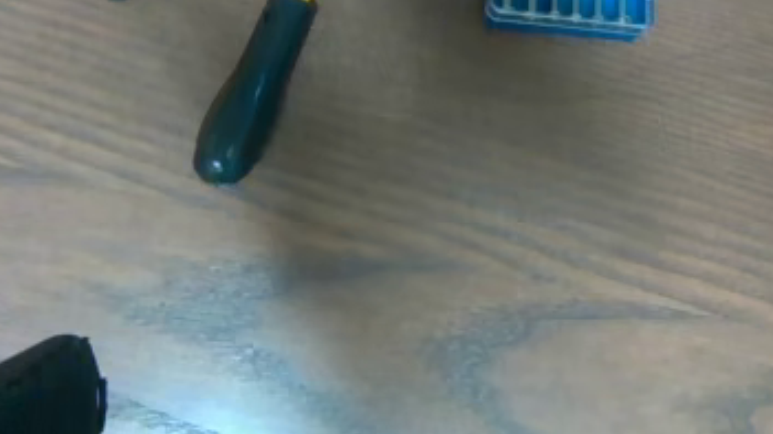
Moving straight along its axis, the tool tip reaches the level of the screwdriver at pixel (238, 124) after 16.3 cm.
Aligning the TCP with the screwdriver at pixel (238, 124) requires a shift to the left.
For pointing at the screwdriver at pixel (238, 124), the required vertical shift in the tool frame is down.
